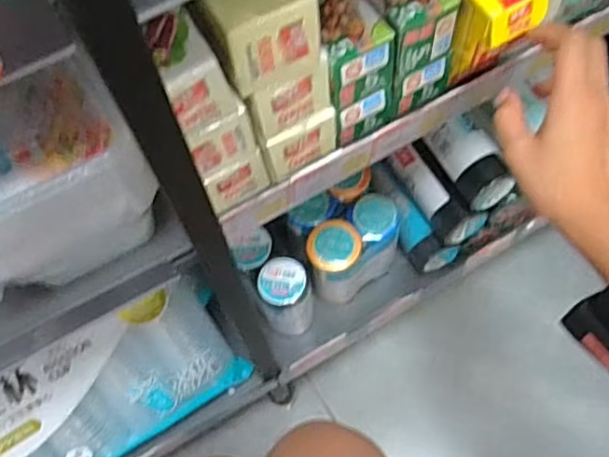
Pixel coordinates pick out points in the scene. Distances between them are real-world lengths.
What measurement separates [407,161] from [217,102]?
1.218 ft

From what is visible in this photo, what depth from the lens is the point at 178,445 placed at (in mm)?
692

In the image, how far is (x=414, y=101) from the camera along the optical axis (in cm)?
46.9

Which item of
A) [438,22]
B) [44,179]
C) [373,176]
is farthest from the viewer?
[373,176]

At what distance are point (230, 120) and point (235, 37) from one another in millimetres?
62

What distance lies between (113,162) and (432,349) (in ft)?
1.907

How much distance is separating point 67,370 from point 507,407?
53.4 cm

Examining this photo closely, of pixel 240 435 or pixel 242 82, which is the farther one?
pixel 240 435

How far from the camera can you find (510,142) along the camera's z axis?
0.389 meters

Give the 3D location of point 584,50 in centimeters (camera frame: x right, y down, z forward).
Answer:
(16.8, -10.6, 37.2)

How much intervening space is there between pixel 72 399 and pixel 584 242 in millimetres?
470

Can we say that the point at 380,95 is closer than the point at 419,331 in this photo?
Yes

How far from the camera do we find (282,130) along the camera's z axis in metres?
0.411

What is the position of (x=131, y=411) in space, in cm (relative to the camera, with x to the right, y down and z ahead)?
(-17.4, 18.5, 63.2)

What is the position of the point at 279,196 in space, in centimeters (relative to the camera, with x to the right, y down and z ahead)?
(-1.8, -2.3, 45.0)

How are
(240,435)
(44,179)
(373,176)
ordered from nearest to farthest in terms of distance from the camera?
(44,179) < (373,176) < (240,435)

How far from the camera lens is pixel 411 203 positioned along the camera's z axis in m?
0.702

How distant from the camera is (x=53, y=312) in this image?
424mm

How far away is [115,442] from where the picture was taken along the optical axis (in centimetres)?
63.5

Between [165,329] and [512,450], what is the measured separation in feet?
1.546

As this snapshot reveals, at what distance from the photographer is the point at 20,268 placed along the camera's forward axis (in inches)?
14.88

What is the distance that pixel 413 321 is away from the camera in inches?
32.76
